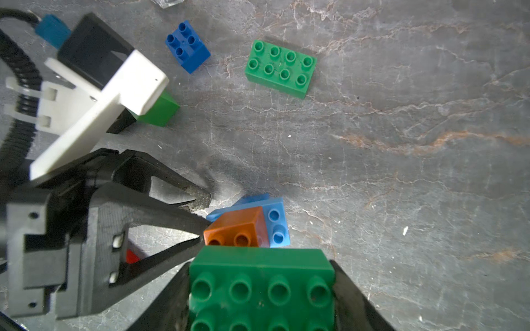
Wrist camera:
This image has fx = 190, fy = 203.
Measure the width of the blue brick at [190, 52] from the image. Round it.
around 3cm

